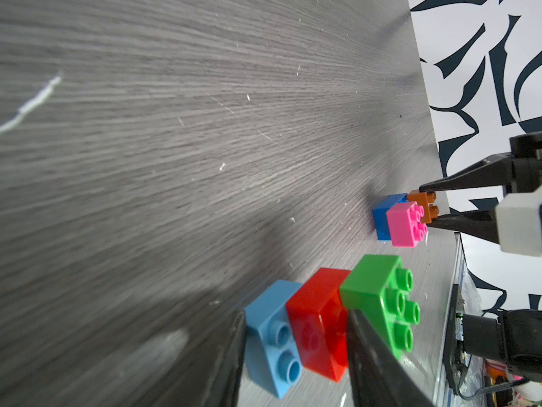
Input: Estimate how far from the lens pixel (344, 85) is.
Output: 20.2cm
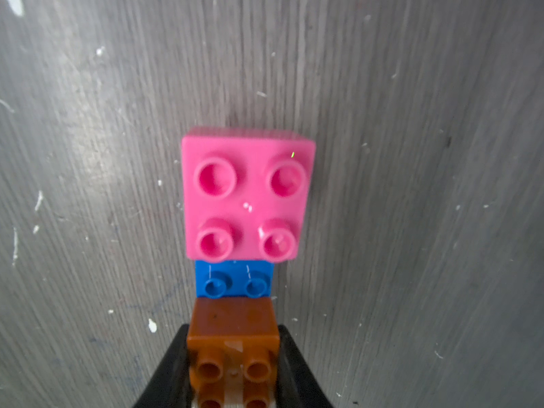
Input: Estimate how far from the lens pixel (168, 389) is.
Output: 5.9cm
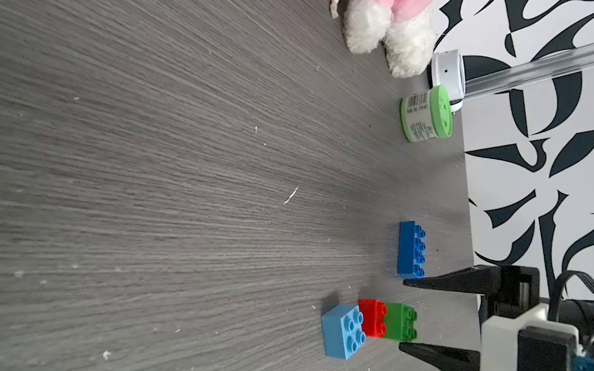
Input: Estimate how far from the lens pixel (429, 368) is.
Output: 47.6cm
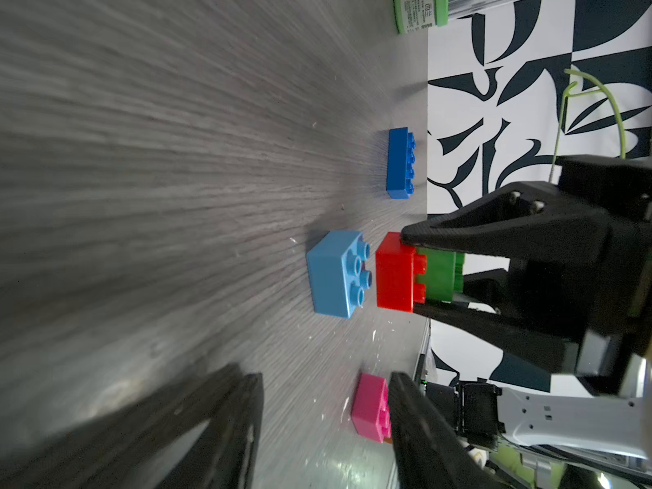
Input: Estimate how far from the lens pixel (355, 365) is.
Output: 20.4cm
